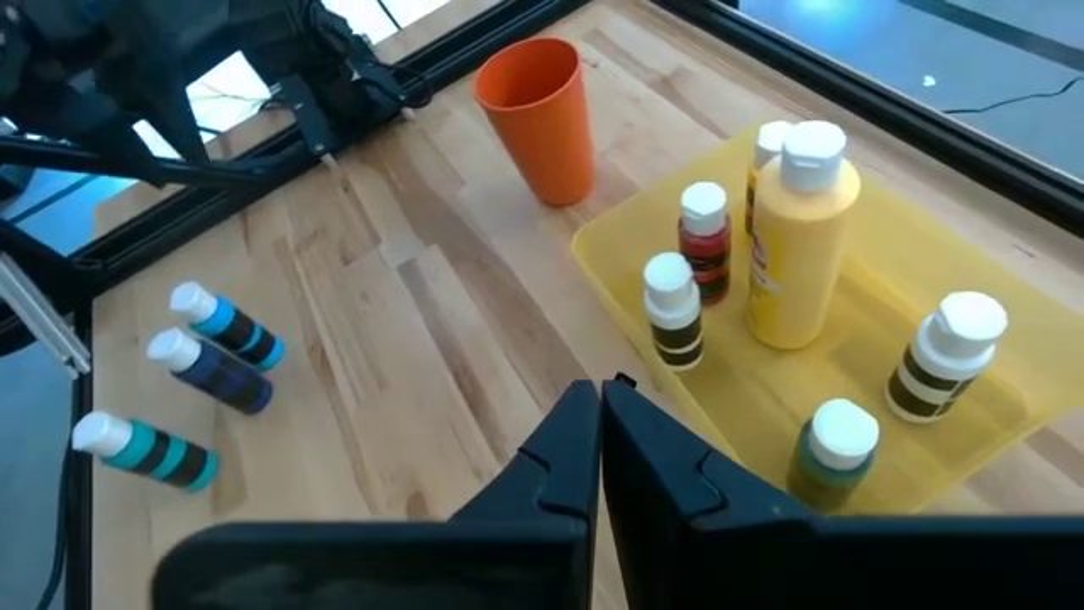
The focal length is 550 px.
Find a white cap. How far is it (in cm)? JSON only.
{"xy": [815, 143], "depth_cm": 25.1}
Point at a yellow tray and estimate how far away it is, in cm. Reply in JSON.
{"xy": [754, 388], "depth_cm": 36.5}
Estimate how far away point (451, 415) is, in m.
0.413
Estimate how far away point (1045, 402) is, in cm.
30.7
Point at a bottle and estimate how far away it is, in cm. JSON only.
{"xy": [807, 187], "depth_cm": 26.1}
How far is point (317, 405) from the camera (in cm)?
45.1
